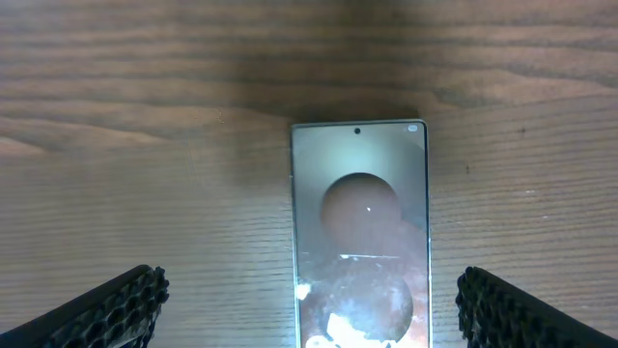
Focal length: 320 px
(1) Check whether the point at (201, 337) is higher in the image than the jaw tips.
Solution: nope
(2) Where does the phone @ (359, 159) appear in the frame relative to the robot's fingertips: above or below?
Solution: above
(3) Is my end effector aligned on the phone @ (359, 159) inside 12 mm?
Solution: nope
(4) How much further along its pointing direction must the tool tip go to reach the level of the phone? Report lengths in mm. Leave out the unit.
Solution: 89
